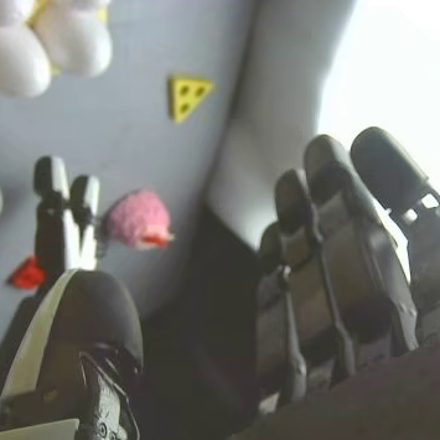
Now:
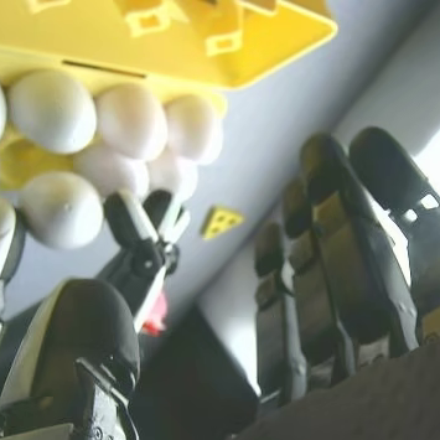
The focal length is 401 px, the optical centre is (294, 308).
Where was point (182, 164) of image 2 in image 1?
[82, 20]
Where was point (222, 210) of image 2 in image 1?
[181, 78]
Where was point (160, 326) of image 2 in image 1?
[167, 237]
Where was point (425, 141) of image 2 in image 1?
out of view
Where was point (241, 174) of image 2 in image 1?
[185, 22]
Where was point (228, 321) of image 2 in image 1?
[240, 214]
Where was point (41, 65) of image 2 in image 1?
out of view
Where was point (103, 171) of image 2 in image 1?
out of view
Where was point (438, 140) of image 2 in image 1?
out of view
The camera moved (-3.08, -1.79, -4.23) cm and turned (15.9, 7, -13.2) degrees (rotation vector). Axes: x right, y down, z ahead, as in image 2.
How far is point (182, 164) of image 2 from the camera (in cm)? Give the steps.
In image 1: (82, 20)
Lens distortion: too large to triangulate
Estimated depth ≈ 27.1 cm
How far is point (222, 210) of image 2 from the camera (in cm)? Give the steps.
In image 1: (181, 78)
Lens distortion: small
With the camera's turn undone = (181, 78) rotated by (-15.9, -7, 13.2) degrees = (183, 180)
Shift in x = 183 - 222 = -39 px
Pixels from centre = 183 - 294 = -111 px
Depth = (focal length · move right - pixels from centre · move ahead) / shift = (401 · (-3.08) - (-111) · (-4.23)) / (-39) = (-1235.08 - 469.53) / (-39) = -1704.61 / (-39) = 43.7 cm
